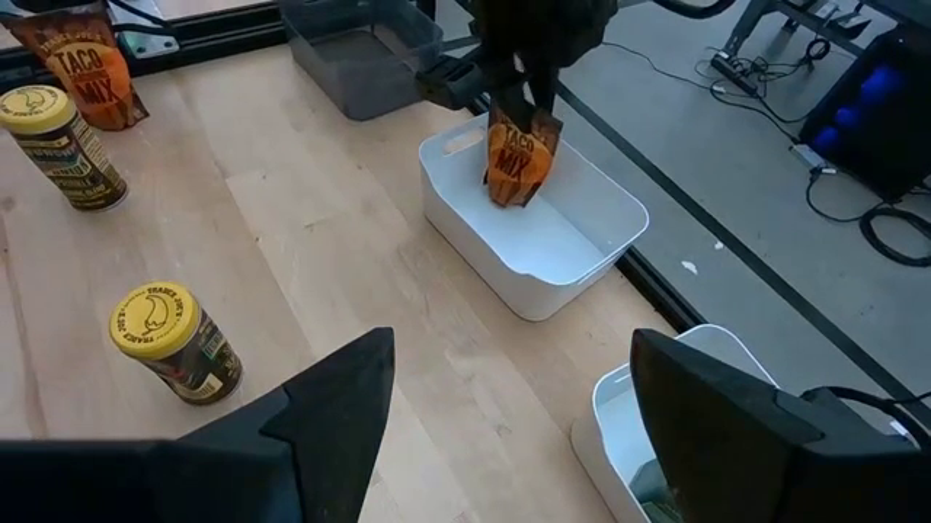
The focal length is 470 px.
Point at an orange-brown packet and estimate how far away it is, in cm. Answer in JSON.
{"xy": [521, 151], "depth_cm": 44.4}
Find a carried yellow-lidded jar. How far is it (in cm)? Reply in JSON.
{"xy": [166, 333], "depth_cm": 28.2}
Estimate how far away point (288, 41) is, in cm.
60.0
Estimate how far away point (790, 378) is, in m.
1.371
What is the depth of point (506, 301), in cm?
43.4
